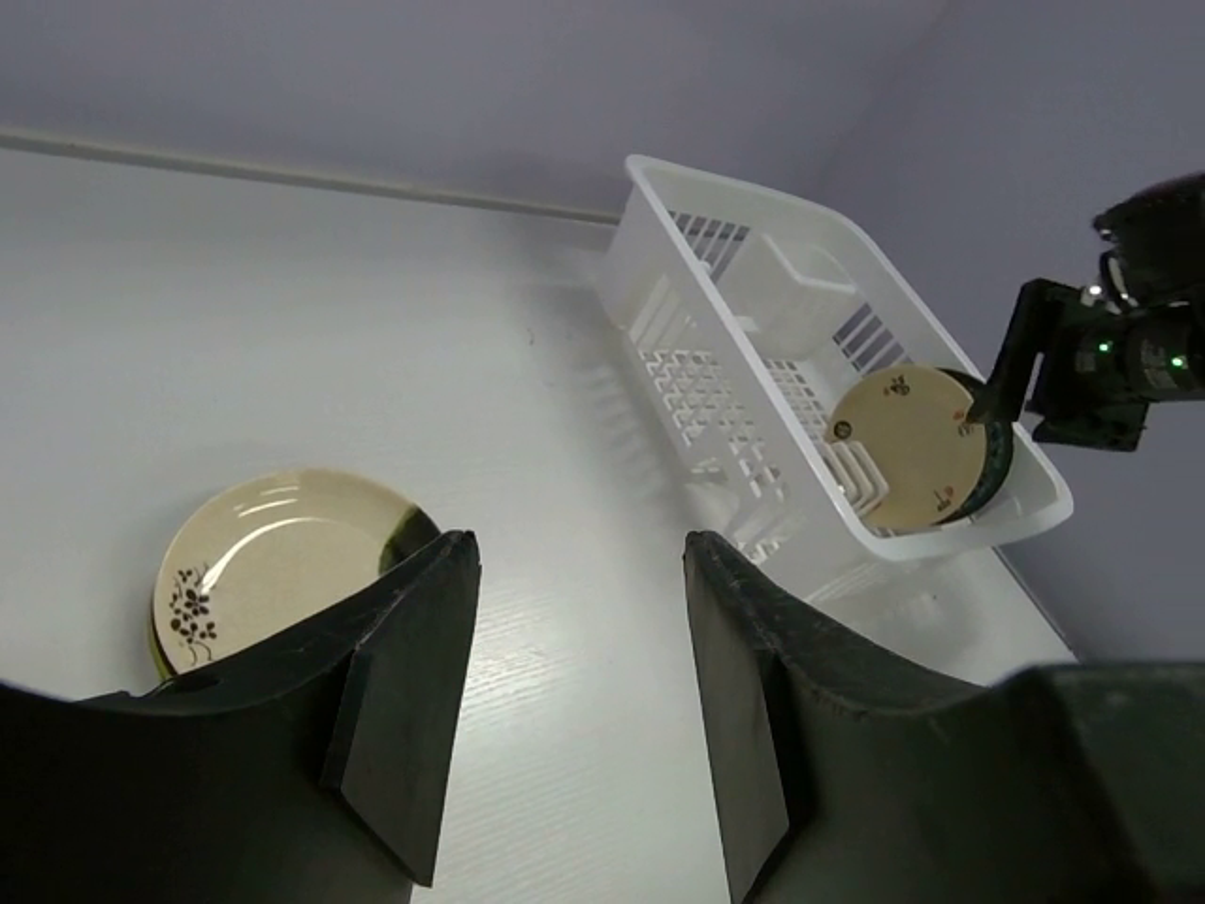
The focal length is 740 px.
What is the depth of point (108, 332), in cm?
46.8
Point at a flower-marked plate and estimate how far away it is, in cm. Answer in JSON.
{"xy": [283, 565], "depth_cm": 40.3}
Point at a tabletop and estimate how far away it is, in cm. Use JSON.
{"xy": [283, 302], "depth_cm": 55.2}
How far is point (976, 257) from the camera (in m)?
0.838
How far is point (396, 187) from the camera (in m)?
0.725
